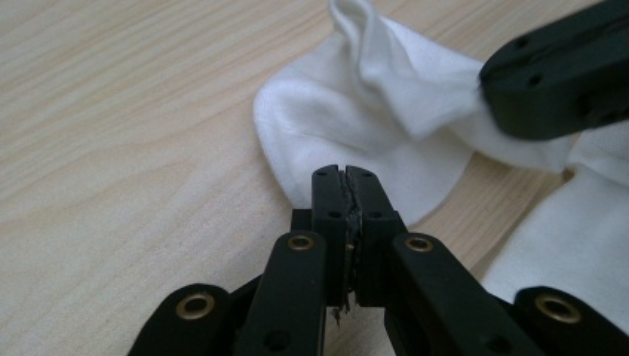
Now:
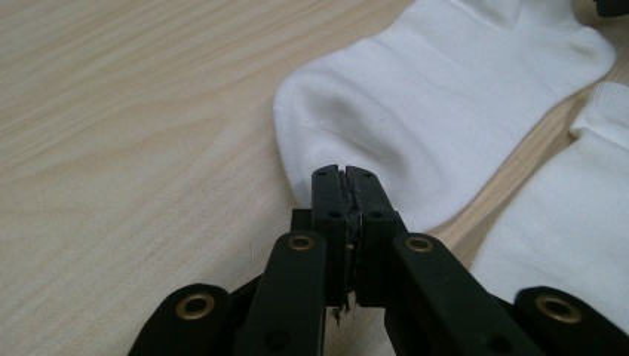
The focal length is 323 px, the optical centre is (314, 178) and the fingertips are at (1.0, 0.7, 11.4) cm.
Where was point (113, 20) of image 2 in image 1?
[77, 54]
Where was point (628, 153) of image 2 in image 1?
[627, 190]
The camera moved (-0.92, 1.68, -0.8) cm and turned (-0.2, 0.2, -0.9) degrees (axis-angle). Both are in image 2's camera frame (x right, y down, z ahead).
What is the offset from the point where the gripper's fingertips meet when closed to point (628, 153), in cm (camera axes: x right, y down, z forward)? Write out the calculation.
In image 1: (627, 190)
Lens distortion: small
With the camera's turn undone = (627, 190) rotated by (0.2, -0.2, 0.9) degrees = (625, 194)
Parallax in y = 194 − 153 = 41 px
Pixels from centre = 194 − 178 = 16 px
Depth = (focal length × move down − pixels from centre × move ahead) ÷ parallax = (323 × 1.68 − 16 × (-0.8)) ÷ 41 = (542.64 − (-12.8)) ÷ 41 = 555.44 ÷ 41 = 13.5 cm
Right of the camera = (x − centre x) × depth ÷ focal length = (628 − 314) × 13.5 ÷ 323 = 13.1 cm
Down from the camera = (y − centre y) × depth ÷ focal length = (153 − 178) × 13.5 ÷ 323 = -1.0 cm
Offset = (right, down, depth) − fingertips = (13.1, -1.0, 13.5) − (1.0, 0.7, 11.4) = (12.1, -1.7, 2.1) cm
Between the fingers? no
